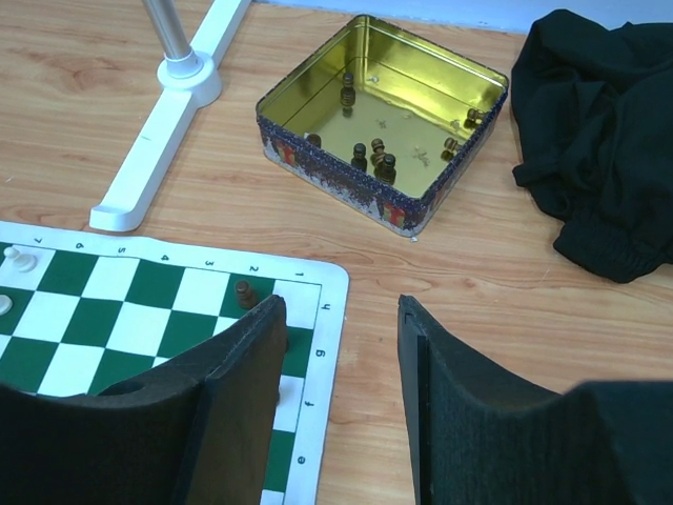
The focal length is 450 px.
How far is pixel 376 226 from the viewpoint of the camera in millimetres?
390

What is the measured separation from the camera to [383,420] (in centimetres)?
31.3

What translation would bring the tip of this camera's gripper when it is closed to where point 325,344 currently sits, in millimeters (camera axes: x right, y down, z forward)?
(-9, 50, 189)

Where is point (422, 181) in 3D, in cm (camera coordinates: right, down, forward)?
(7.9, -6.5, 40.9)

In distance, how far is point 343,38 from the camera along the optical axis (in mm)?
439

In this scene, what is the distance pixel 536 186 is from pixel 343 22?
0.302 metres

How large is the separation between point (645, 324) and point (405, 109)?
0.944ft

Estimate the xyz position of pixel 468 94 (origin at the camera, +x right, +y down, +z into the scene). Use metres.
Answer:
(0.131, -0.157, 0.439)

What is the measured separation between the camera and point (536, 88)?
0.446 m

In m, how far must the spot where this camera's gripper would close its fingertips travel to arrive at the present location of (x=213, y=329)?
0.221

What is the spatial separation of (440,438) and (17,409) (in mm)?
58

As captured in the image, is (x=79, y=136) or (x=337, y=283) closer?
(x=337, y=283)

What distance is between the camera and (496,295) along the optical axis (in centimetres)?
35.8

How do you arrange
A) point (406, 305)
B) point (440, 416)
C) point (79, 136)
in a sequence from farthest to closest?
1. point (79, 136)
2. point (406, 305)
3. point (440, 416)

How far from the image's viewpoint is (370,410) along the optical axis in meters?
0.316

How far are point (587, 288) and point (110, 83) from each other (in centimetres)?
49.9

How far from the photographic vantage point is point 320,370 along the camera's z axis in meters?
0.329

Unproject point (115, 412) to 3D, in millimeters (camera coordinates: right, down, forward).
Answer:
(-22, 16, 47)

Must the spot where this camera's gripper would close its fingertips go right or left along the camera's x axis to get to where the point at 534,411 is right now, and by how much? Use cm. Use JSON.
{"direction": "right", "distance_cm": 1.6}

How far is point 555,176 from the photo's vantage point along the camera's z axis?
1.210 feet

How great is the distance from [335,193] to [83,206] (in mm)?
220

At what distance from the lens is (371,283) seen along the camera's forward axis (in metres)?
0.364

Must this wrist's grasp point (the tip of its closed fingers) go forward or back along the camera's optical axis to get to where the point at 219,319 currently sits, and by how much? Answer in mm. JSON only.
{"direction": "forward", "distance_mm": 201}

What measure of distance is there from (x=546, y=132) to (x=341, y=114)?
7.75 inches

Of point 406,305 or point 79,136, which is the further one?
point 79,136

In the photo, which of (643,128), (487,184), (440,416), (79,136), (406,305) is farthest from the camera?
(79,136)

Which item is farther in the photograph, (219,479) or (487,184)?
(487,184)
